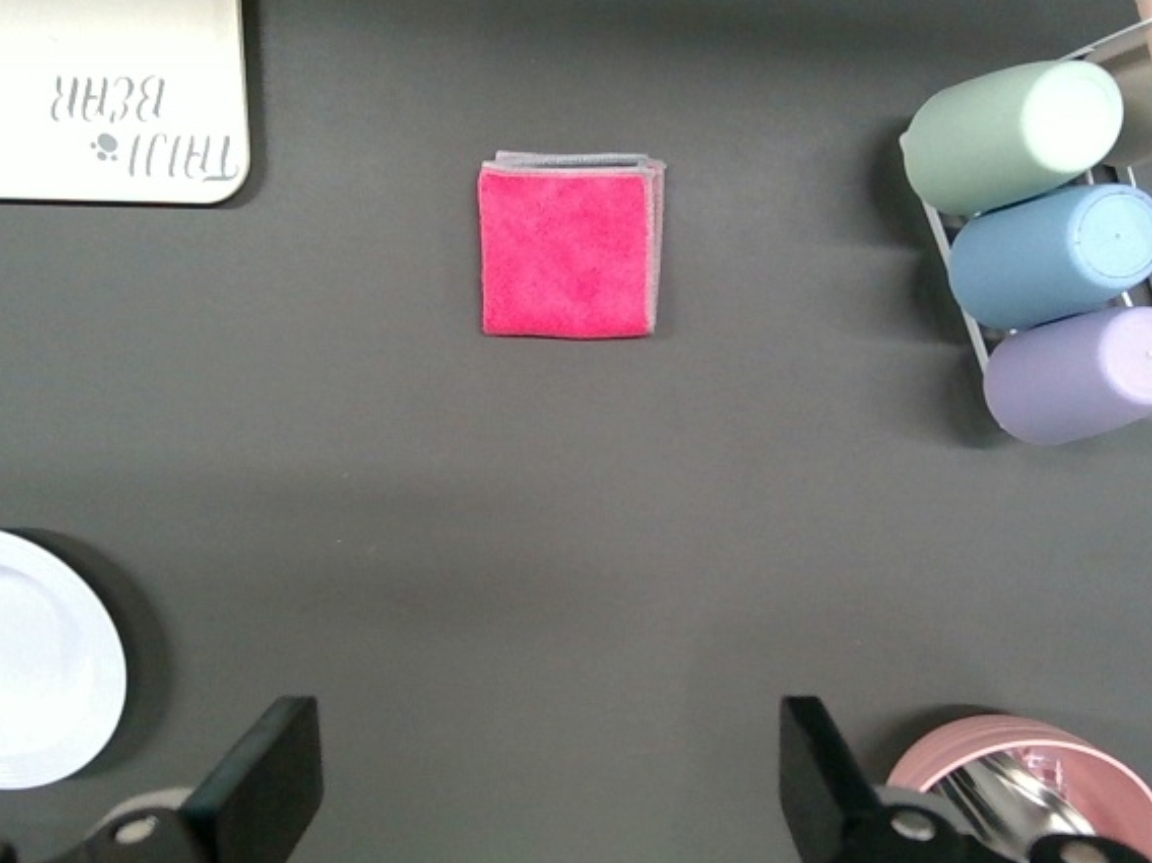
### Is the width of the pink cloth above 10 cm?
Yes

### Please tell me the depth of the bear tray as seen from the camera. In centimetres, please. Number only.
54.8

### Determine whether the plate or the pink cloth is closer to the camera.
pink cloth

